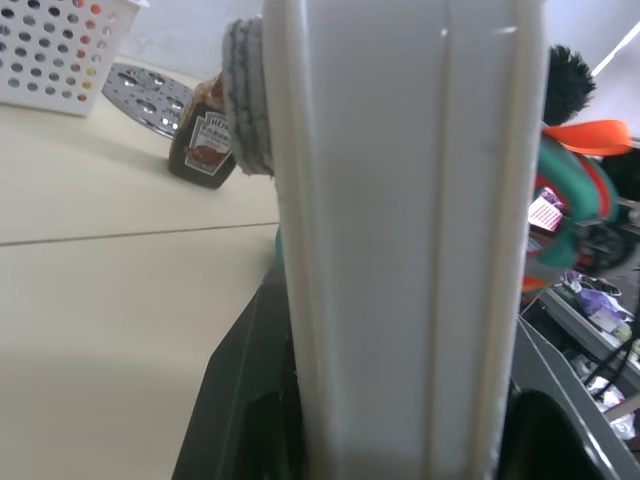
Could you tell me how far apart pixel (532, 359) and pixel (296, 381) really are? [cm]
Approximately 4.1 cm

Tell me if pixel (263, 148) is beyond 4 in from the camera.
No

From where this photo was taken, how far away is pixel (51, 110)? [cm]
Approximately 39.4 cm

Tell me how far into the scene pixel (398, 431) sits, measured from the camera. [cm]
Approximately 5.9 cm

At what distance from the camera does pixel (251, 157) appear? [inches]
Approximately 2.5 in

